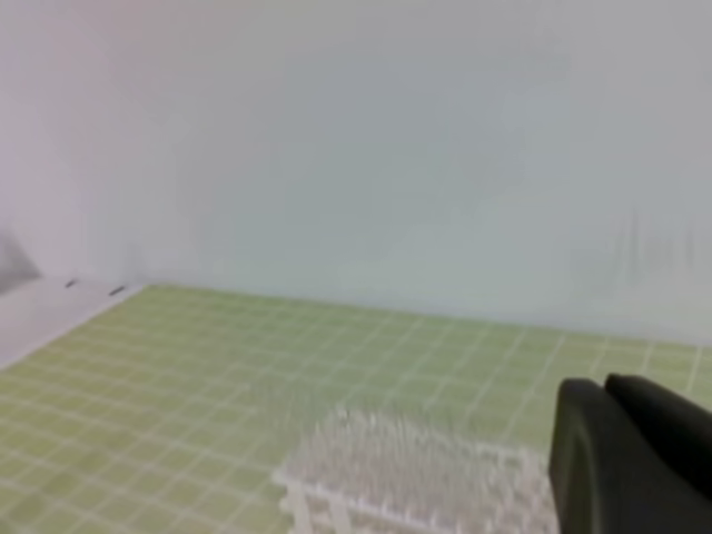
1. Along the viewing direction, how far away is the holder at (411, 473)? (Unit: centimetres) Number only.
51.7
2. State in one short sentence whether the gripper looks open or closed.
The gripper looks closed, with its dark parts close together.
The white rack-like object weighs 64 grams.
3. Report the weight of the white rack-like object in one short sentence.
The white rack-like object weighs 64 grams.
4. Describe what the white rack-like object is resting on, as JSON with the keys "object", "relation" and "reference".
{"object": "white rack-like object", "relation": "on", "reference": "green surface with a grid of pale lines"}
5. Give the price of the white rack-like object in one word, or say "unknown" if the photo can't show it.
Unknown
